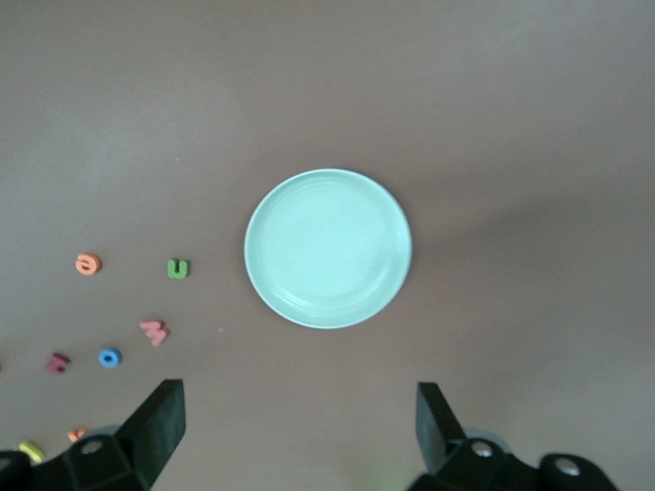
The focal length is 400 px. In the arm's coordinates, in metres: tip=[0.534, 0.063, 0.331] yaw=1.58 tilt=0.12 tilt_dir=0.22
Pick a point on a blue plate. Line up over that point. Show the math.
Blue plate: at (329, 248)
Where the gripper would land: (311, 233)
Offset right in the image ≈ 0.021 m
Offset up in the image ≈ -0.020 m
Image right, in the arm's axes = (cos(yaw), sin(yaw)) = (cos(1.58), sin(1.58)) = (-0.009, 1.000)
Image up, in the arm's axes = (-sin(yaw), cos(yaw)) = (-1.000, -0.009)
Move = offset right × image right + offset up × image up = 0.021 × (-0.009, 1.000) + (-0.020) × (-1.000, -0.009) = (0.020, 0.021) m
New position = tip + move = (0.534, 0.063) + (0.020, 0.021) = (0.554, 0.084) m
Distance to move = √(0.020² + 0.021²) = 0.029 m
Lined up already (within 0.02 m)? 0.029 ≥ 0.02, so no
